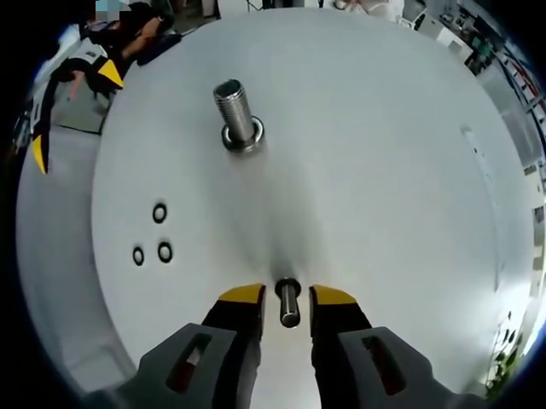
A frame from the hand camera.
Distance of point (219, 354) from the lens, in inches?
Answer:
Roughly 1.7 in
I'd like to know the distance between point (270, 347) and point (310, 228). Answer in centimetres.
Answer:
Roughly 10.7 cm
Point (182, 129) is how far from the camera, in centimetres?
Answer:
Roughly 16.0 cm
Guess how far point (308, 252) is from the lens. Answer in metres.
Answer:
Roughly 0.134 m
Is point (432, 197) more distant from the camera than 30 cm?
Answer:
No
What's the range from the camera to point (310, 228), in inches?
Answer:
Roughly 5.4 in
